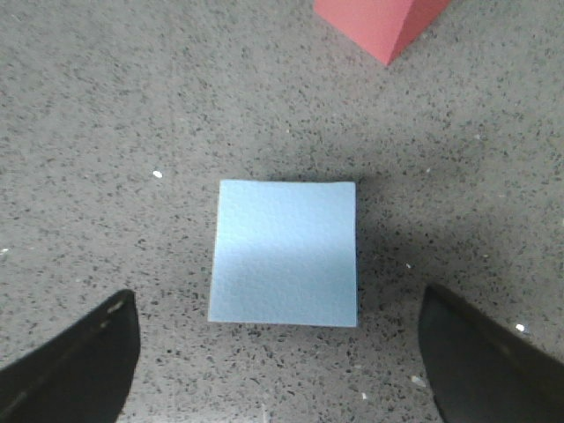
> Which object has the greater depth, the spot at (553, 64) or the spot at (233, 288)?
spot at (553, 64)
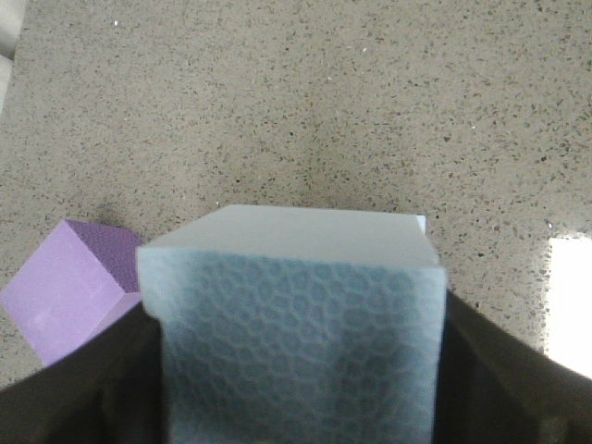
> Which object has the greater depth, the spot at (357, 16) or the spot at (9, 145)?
spot at (9, 145)
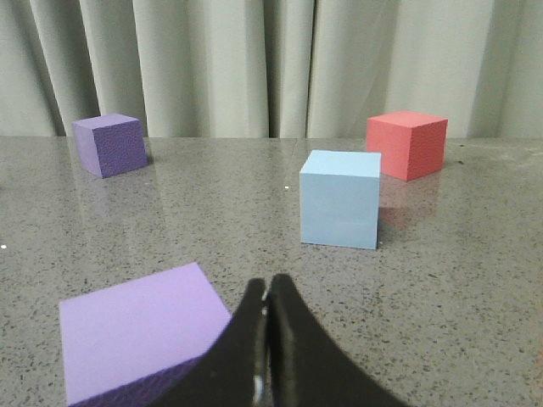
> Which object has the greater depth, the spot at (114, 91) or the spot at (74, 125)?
spot at (114, 91)
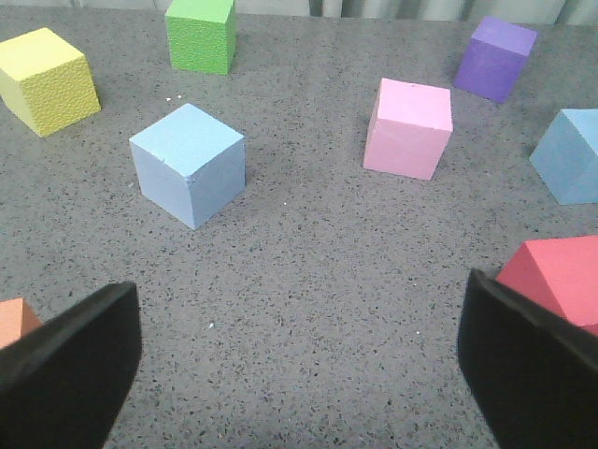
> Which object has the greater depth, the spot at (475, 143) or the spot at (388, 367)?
spot at (475, 143)
